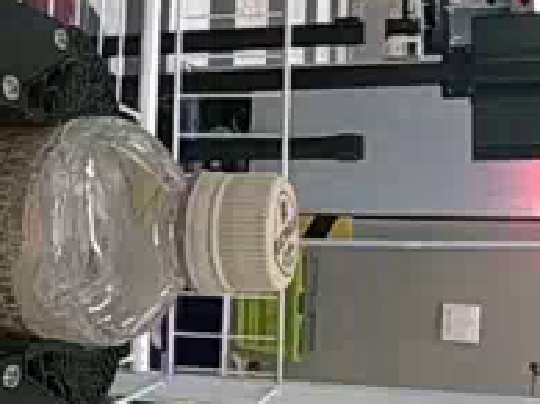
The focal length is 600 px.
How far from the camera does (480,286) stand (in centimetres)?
189.3

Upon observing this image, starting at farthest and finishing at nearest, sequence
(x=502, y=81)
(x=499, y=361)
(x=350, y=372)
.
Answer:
1. (x=350, y=372)
2. (x=499, y=361)
3. (x=502, y=81)

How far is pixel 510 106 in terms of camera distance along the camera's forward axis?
4.214 feet

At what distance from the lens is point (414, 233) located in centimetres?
201.5

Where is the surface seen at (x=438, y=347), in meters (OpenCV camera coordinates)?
(0.555, 0.477, 1.910)

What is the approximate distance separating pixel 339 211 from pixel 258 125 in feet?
1.440

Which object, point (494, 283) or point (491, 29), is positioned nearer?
point (491, 29)

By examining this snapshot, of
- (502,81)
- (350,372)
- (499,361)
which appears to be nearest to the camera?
(502,81)

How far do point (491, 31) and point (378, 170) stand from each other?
2.753ft

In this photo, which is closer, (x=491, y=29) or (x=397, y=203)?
(x=491, y=29)

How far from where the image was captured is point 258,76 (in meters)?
1.378

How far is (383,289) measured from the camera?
198.8 cm

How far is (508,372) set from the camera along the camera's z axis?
1835 millimetres

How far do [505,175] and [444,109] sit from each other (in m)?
0.314

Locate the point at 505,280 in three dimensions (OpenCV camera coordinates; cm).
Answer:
(76.3, 25.5, 187.3)

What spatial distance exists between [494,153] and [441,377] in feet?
2.905

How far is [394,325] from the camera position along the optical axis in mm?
1962

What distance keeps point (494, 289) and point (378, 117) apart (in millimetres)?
716

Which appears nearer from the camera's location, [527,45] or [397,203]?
[527,45]

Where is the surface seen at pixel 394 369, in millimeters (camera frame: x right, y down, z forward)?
(416, 557, 1946)

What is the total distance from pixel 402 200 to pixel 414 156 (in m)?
0.159

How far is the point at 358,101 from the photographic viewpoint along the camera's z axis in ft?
7.069

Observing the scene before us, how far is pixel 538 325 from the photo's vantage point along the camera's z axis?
1.826m
